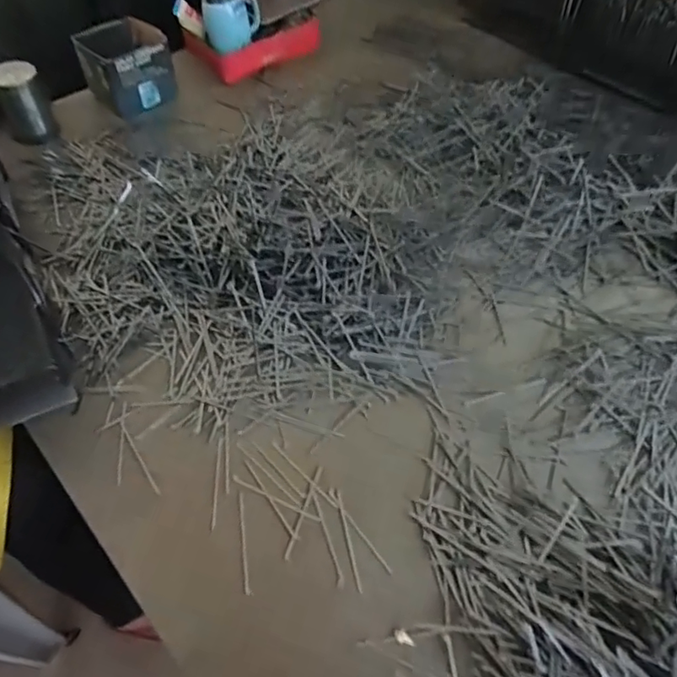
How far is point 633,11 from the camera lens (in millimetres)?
1024

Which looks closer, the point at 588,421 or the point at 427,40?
the point at 588,421

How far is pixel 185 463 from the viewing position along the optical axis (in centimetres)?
61.3

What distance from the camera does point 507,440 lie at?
63.7 cm

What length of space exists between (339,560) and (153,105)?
94.3cm

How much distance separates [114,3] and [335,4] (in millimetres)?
842

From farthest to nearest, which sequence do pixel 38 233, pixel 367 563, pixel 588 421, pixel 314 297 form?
1. pixel 38 233
2. pixel 314 297
3. pixel 588 421
4. pixel 367 563

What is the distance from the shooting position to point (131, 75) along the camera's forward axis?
1.02 m

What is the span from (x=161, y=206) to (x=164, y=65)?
432 mm

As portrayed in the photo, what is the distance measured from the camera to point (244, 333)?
0.72m

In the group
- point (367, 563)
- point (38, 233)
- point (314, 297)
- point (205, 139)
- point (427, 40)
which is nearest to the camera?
point (367, 563)

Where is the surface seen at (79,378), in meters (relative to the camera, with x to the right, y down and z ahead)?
(-0.333, 0.052, 0.685)

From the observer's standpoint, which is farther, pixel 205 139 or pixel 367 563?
pixel 205 139

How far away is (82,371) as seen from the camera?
690 millimetres

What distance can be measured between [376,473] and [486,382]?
18.6 centimetres

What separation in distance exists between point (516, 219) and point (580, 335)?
217mm

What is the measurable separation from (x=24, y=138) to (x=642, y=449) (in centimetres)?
119.9

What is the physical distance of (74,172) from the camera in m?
0.95

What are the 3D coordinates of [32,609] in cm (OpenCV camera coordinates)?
(-51.8, 45.9, 88.7)

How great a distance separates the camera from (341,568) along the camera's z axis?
54.7cm

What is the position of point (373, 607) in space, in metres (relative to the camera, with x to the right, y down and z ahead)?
(0.034, 0.261, 0.525)

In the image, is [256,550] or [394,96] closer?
[256,550]

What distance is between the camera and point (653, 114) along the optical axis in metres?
1.04
